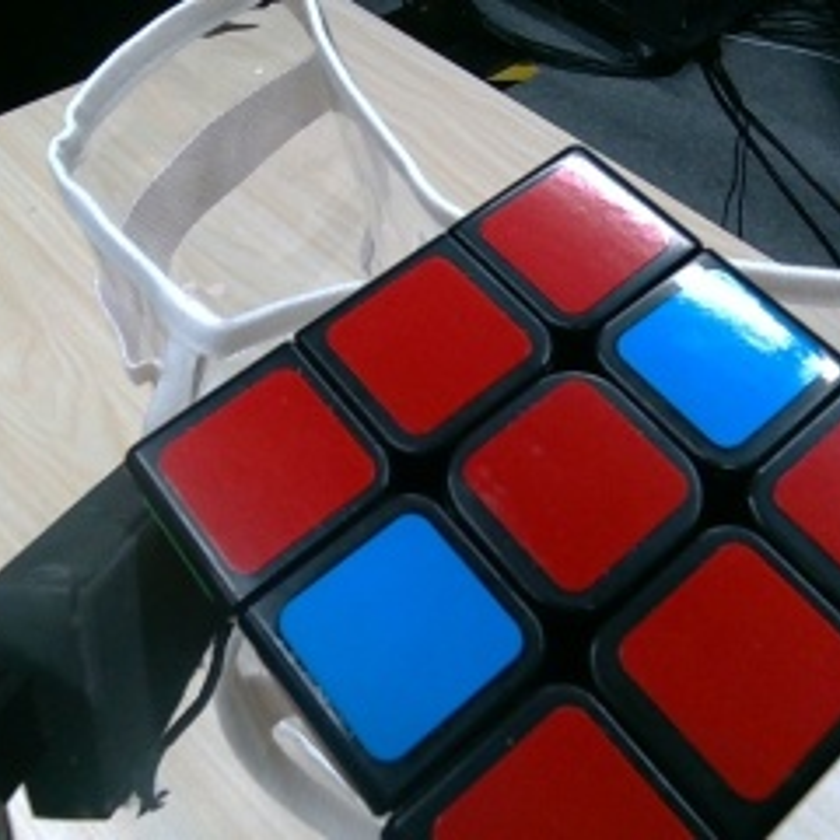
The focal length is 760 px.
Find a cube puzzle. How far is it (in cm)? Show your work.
Location: (586, 544)
Edge pixels: (319, 734), (837, 357)
Size in the image = sqrt((837 - 319)^2 + (734 - 357)^2) = 641 px
Actual size: about 4.8 cm
Distance = focal length * actual size / size in the image = 760 * 4.8 / 641 = 5.7 cm
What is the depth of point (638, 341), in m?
0.061
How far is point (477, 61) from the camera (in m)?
1.641
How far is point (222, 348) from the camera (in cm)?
17.9
